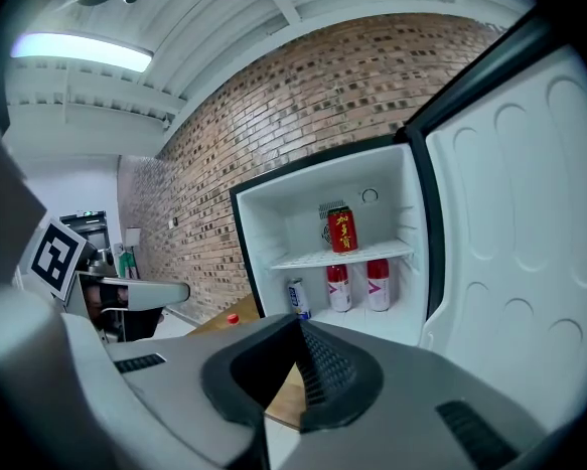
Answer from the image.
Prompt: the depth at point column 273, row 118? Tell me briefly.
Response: The depth is 82.8 centimetres.

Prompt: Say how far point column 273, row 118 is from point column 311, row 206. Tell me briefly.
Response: Straight line: 74.6 centimetres.

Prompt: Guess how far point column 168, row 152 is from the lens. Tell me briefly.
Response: It's roughly 143.4 centimetres from the lens.

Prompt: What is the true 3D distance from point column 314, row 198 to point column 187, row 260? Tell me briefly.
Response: It comes to 165.0 centimetres.

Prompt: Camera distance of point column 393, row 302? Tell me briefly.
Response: Estimated at 38.5 centimetres.

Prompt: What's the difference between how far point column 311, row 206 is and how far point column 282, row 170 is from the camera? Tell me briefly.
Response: That's about 20.2 centimetres.

